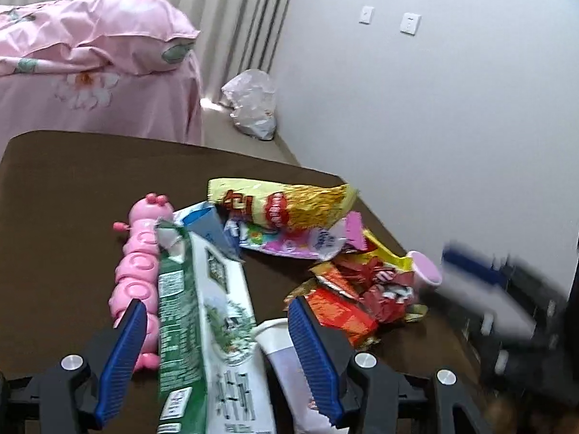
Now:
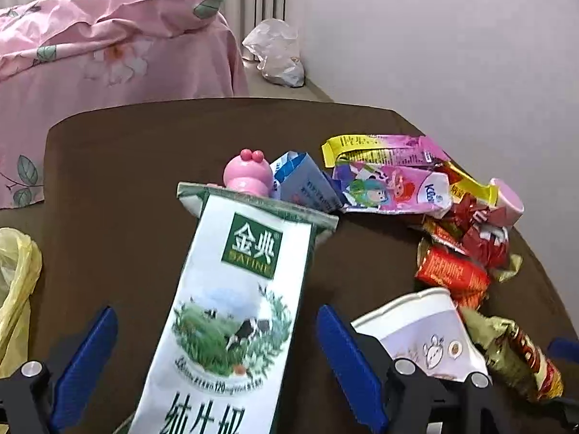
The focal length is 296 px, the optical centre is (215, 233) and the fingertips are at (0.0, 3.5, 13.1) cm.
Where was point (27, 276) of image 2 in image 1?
out of view
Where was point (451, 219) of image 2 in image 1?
[354, 277]
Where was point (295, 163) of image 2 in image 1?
[203, 212]
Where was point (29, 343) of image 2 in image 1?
out of view
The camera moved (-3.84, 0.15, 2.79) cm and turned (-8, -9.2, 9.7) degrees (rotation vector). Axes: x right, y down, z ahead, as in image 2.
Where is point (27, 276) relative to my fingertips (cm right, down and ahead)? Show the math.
Match in image 1: out of view, so can't triangulate
Depth: about 15.1 cm
Right of the camera: about -11.4 cm
Down from the camera: about 2.6 cm
From the fingertips = (right, down, depth) - fingertips = (-11.4, 2.6, 15.1) - (0.0, 3.5, 13.1) = (-11.4, -0.9, 2.0) cm
Is that point where the fingertips would close? no
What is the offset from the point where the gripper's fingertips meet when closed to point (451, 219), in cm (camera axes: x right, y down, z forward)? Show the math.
Match in image 1: (354, 277)
Lens distortion: too large to triangulate
Depth: about 18.8 cm
Right of the camera: about 19.7 cm
Down from the camera: about -1.1 cm
From the fingertips = (right, down, depth) - fingertips = (19.7, -1.1, 18.8) - (0.0, 3.5, 13.1) = (19.7, -4.6, 5.7) cm
Is that point where the fingertips would close? no
